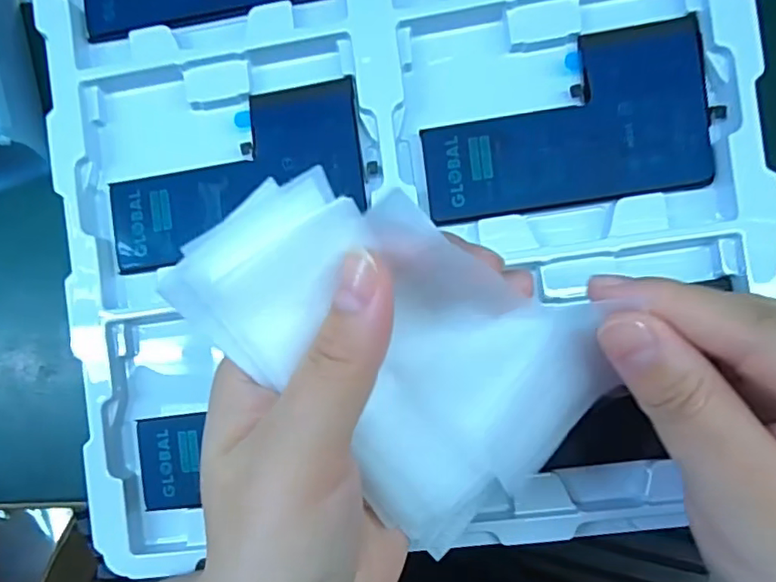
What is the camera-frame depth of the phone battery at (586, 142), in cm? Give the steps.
Edge pixels: (421, 142), (707, 99)
Actual size parallel to the image plane ≈ 11.4 cm
Size in pixels = √((707 - 421)² + (142 - 99)²) = 289 px
Focal length ≈ 580 px
Distance = focal length × actual size / size in pixels = 580 × 11.4 / 289 = 22.9 cm
